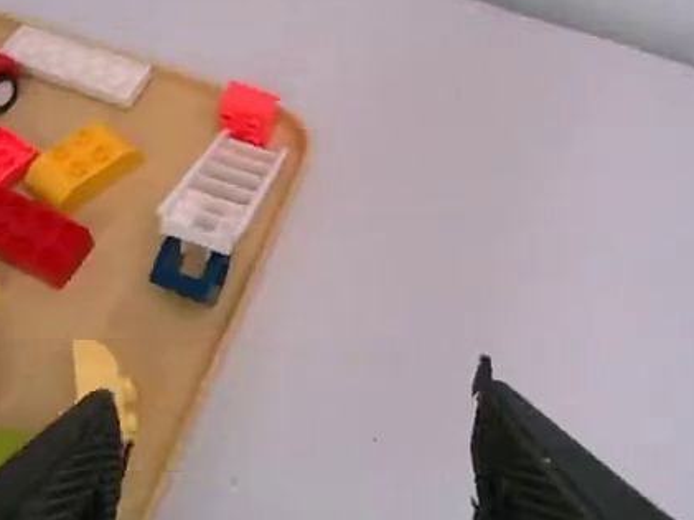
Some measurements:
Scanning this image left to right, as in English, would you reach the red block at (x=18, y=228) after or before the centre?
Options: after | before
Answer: before
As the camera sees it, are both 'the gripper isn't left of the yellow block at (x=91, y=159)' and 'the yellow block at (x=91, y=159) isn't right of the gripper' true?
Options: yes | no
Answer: yes
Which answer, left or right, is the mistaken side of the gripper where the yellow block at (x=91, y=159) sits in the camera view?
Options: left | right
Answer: right
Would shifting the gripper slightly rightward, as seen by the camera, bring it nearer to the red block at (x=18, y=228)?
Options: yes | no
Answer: no
